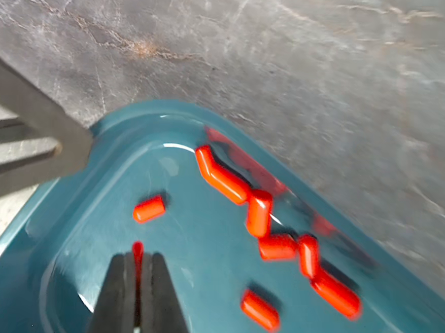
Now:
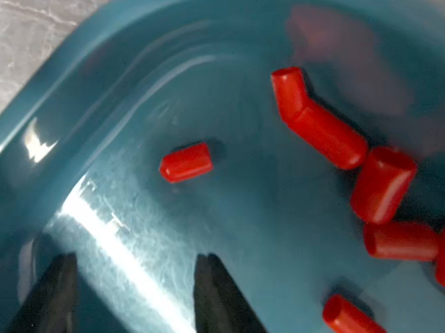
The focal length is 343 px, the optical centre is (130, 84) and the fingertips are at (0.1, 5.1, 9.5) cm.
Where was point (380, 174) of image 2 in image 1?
[257, 205]
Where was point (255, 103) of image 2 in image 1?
[187, 167]
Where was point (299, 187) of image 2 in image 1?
[216, 217]
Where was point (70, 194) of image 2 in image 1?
[73, 238]
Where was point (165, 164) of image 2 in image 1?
[136, 211]
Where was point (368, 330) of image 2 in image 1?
[266, 311]
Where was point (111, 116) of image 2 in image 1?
[100, 182]
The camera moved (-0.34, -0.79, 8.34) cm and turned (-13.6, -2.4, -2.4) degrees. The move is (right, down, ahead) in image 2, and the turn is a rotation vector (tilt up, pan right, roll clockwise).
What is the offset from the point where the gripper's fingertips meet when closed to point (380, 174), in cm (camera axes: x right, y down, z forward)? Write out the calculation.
Match in image 1: (257, 205)
Lens distortion: small
Corrected for the turn = (257, 205) rotated by (13.6, 2.4, 2.4) degrees = (263, 125)
Shift in x = 263 - 380 = -117 px
Pixels from centre = 263 - 130 = 133 px
Depth = (focal length * move right - pixels from centre * move ahead) / shift = (343 * (-0.34) - 133 * 8.34) / (-117) = (-116.62 - 1109.22) / (-117) = -1225.84 / (-117) = 10.5 cm
Right of the camera ~ 7.7 cm
Down from the camera ~ 2.6 cm
Offset = (right, down, depth) - fingertips = (7.7, 2.6, 10.5) - (0.1, 5.1, 9.5) = (7.6, -2.5, 1.0) cm
Is that point where the fingertips would close? no
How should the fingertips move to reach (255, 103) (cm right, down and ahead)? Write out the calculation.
Match in image 1: (187, 167)
Lens distortion: small
Corrected for the turn = (187, 167) rotated by (13.6, 2.4, 2.4) degrees = (198, 87)
Shift in x = 198 - 255 = -57 px
Pixels from centre = 198 - 130 = 68 px
Depth = (focal length * move right - pixels from centre * move ahead) / shift = (343 * (-0.34) - 68 * 8.34) / (-57) = (-116.62 - 567.12) / (-57) = -683.74 / (-57) = 12.0 cm
Right of the camera = (x - centre x) * depth / focal length = (255 - 130) * 12.0 / 343 = 4.4 cm
Down from the camera = (y - centre y) * depth / focal length = (103 - 84) * 12.0 / 343 = 0.7 cm
Offset = (right, down, depth) - fingertips = (4.4, 0.7, 12.0) - (0.1, 5.1, 9.5) = (4.3, -4.4, 2.5) cm
Is that point where the fingertips would close? no
